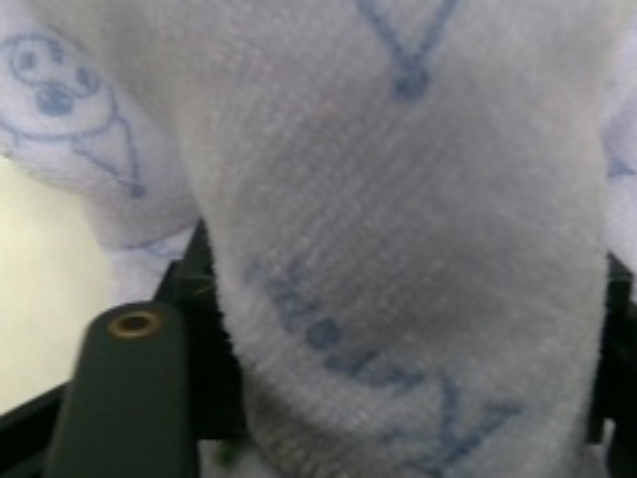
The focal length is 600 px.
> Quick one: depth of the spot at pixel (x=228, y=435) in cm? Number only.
8.0
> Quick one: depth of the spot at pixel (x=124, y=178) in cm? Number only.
9.2
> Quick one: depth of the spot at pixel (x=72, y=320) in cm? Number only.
12.5
